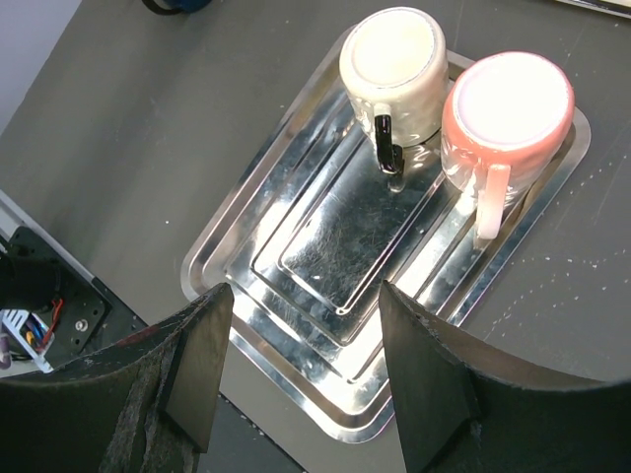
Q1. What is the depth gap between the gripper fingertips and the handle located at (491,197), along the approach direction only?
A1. 11.9cm

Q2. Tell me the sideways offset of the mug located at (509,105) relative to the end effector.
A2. right: 13.4cm

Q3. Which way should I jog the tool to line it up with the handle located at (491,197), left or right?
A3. right

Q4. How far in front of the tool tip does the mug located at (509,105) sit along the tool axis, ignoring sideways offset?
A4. 15.4cm

